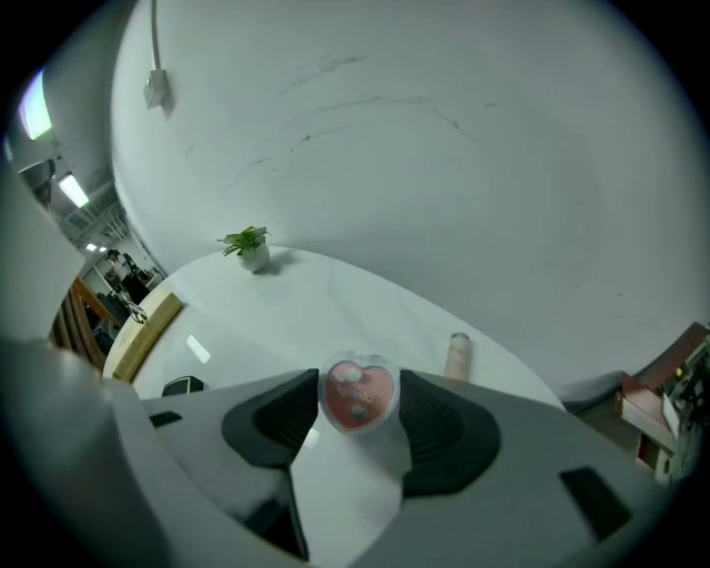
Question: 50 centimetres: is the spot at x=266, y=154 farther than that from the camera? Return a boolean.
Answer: False

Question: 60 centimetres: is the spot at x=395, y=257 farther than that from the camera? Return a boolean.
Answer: False

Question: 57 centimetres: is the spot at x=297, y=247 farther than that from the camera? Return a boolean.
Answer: False

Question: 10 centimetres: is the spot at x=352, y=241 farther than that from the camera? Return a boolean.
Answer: True

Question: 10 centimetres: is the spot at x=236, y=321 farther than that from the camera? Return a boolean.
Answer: True

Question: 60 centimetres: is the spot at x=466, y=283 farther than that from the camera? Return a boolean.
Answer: False

